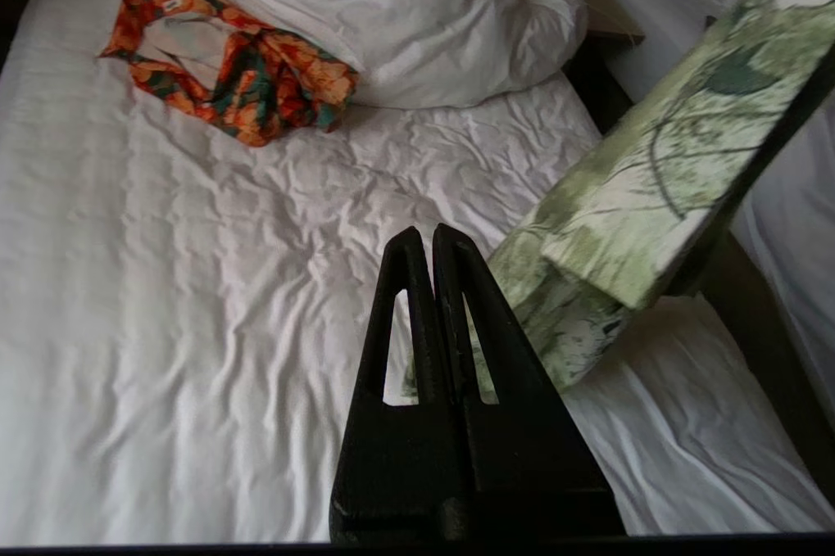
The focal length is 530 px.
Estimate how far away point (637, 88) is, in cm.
176.9
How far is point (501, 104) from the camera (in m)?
1.128
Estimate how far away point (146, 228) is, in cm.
75.5
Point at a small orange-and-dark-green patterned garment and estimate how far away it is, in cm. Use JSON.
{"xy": [229, 60], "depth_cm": 85.9}
